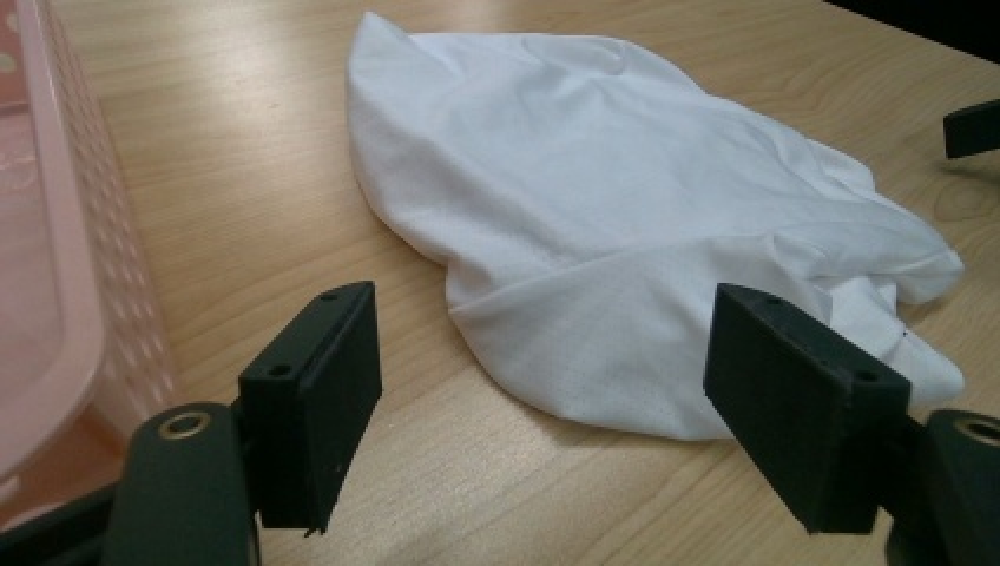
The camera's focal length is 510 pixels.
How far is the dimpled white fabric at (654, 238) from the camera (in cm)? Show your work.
Real span ≈ 22.5 cm
Edges: (376, 211), (961, 269)
Span in the image = √((961 - 376)² + (269 - 211)²) = 588 px
Depth = focal length · real span / span in the image = 510 · 22.5 / 588 = 19.5 cm
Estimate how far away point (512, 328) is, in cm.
16.3
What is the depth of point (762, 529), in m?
0.141
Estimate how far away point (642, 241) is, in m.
0.168
